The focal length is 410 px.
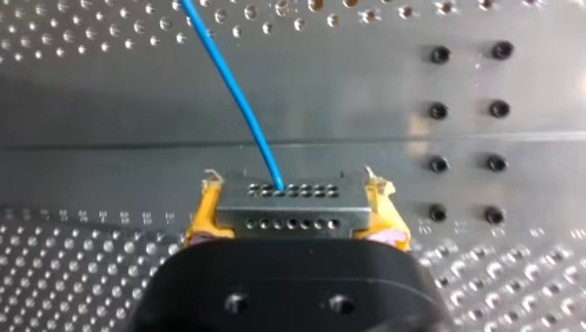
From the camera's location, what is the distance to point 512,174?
0.230m

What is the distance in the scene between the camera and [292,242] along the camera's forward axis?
0.286 feet

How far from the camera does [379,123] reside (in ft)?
0.806

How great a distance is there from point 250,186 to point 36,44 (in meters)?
0.271

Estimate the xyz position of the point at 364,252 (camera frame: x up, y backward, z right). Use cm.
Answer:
(-1.7, -8.4, 1.5)

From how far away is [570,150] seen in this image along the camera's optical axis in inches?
8.62

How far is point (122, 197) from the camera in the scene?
1.037ft

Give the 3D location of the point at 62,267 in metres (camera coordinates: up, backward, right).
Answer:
(-0.082, -0.352, -0.194)

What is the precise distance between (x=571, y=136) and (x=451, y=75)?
0.069 metres

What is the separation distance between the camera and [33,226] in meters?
0.350

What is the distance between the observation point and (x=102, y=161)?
313 mm

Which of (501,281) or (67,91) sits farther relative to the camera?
(67,91)

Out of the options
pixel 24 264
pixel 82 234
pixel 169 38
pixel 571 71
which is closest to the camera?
pixel 571 71

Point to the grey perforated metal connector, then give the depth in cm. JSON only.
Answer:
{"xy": [290, 198], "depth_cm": 11.6}

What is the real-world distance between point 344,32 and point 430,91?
0.059 metres

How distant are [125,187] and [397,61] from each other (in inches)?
8.45

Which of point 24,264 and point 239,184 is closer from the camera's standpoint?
point 239,184

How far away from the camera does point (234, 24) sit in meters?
0.257
